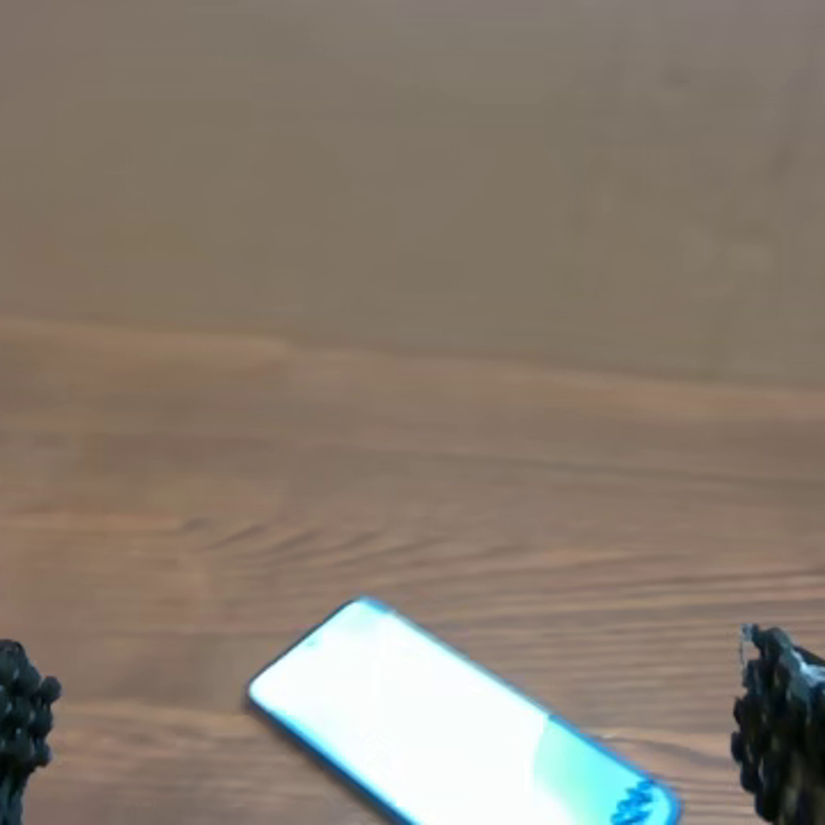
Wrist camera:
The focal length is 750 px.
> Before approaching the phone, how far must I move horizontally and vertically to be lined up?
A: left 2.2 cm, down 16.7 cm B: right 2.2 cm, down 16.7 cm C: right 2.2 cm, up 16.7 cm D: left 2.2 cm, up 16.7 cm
B: right 2.2 cm, down 16.7 cm
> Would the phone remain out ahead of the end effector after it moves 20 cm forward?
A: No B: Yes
A: No
